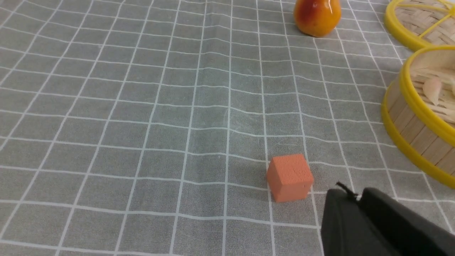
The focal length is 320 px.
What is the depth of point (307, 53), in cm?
52.4
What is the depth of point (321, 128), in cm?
41.9
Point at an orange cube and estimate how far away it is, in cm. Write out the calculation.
Pixel: (289, 176)
Endpoints: (287, 155), (292, 200)
Apparent size = √((292 − 287)² + (200 − 155)²) = 45 px
Actual size ≈ 4.8 cm
Distance from the camera = focal length × actual size / apparent size = 320 × 4.8 / 45 = 34.1 cm
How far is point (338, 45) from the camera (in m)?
0.552
